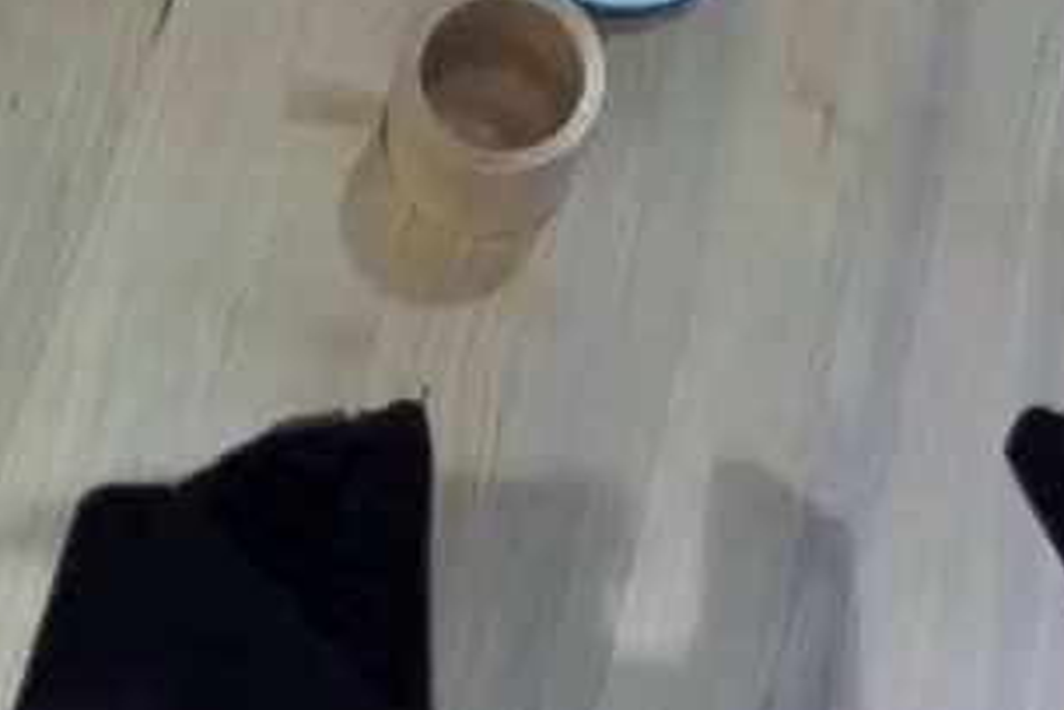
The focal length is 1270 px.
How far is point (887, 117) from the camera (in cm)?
40.5
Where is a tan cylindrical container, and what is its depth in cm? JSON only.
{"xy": [502, 71], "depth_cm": 37.6}
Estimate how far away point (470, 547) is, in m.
0.37
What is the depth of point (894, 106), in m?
0.41
